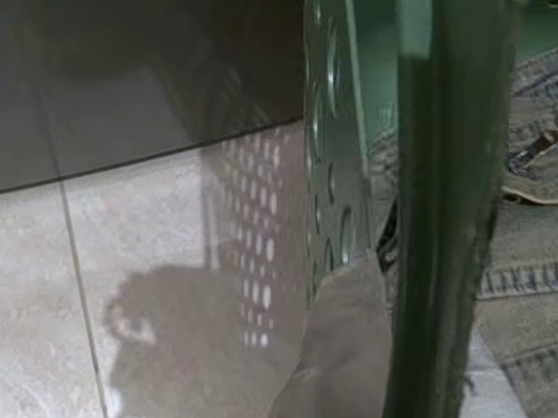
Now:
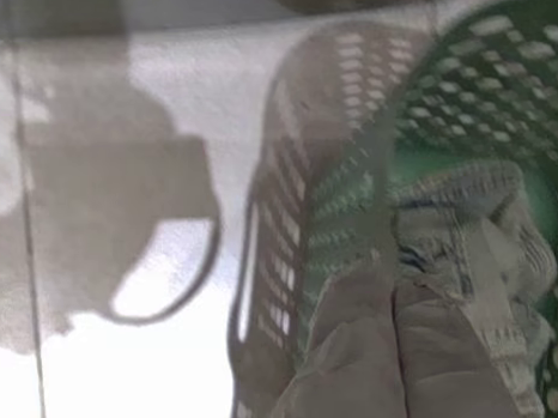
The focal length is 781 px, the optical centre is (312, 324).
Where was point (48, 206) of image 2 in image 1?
[108, 324]
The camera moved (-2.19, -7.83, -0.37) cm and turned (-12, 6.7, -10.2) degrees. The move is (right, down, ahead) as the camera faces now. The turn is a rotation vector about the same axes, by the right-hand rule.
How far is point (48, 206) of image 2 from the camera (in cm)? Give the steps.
Same point in image 1: (108, 324)
Lens distortion: small
Corrected for the turn = (108, 324) rotated by (12, -6.7, 10.2) degrees = (18, 108)
Shift in y = 108 - 206 = -98 px
Pixels from centre = 108 - 324 = -216 px
Depth = (focal length * move down - pixels from centre * move ahead) / shift = (781 * (-7.83) - (-216) * (-0.37)) / (-98) = (-6115.23 - 79.92) / (-98) = -6195.15 / (-98) = 63.2 cm
